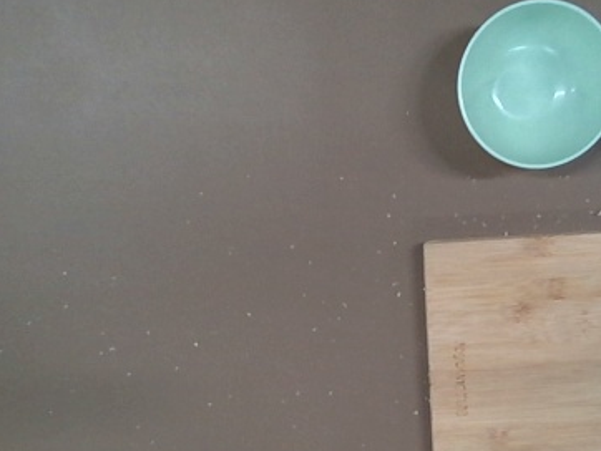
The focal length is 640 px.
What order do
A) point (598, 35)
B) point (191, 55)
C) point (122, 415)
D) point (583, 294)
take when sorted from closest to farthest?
point (598, 35) → point (583, 294) → point (191, 55) → point (122, 415)

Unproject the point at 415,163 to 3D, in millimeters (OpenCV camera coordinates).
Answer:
(96, -52, 532)

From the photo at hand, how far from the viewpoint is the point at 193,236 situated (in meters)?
0.56

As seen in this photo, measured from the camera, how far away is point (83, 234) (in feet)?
1.90

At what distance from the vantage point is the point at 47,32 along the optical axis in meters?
0.56

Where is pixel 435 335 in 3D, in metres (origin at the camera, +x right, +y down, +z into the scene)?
(0.115, 0.094, 0.533)

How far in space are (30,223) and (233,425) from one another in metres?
0.25

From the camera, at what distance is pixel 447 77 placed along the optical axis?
521 mm

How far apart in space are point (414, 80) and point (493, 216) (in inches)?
5.10

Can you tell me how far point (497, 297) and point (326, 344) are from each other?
154 millimetres

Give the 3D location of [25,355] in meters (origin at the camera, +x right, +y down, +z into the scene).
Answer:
(-0.242, 0.117, 0.600)

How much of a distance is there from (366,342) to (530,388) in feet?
0.49

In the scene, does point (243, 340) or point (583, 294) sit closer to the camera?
point (583, 294)

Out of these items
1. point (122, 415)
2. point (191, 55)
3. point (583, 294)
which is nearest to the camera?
point (583, 294)

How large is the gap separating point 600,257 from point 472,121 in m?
0.16

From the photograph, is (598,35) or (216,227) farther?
(216,227)

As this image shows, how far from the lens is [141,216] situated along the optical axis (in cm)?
56.9

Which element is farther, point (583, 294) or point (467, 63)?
point (583, 294)

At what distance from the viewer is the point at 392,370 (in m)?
0.56

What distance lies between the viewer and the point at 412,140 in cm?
53.1

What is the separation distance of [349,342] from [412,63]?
0.24 m

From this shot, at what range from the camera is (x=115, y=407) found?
59.5 centimetres

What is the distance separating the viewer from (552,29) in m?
0.47
